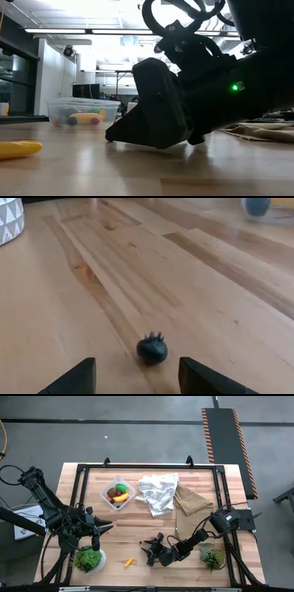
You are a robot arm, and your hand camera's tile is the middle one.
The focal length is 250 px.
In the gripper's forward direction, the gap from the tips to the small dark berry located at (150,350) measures 0.7 cm.
